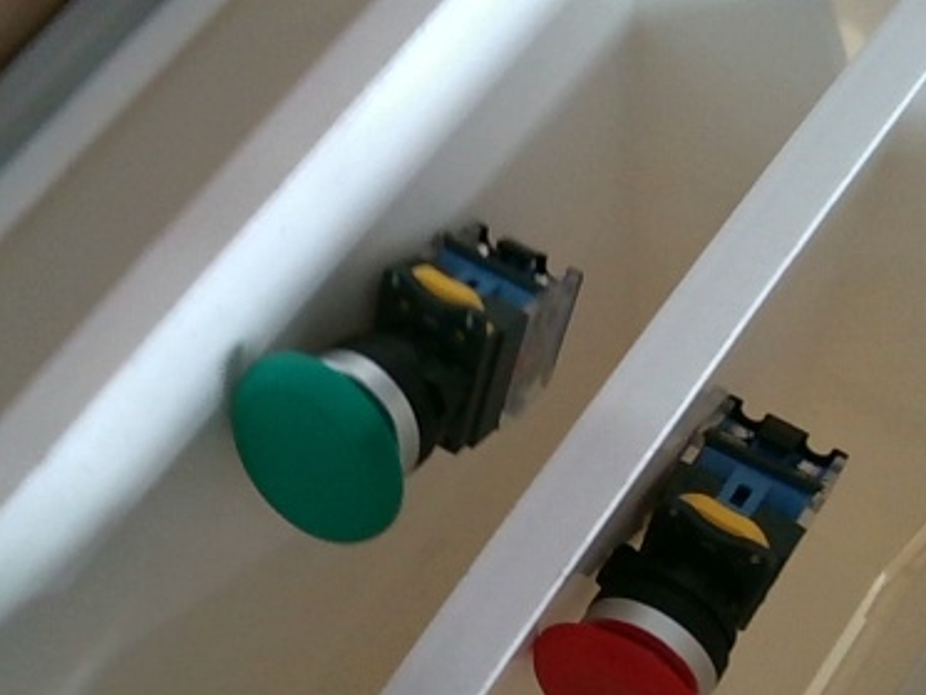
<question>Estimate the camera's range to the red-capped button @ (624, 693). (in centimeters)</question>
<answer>17.4</answer>
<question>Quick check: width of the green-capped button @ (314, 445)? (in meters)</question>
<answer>0.039</answer>
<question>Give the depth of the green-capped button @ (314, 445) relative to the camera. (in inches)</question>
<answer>6.8</answer>
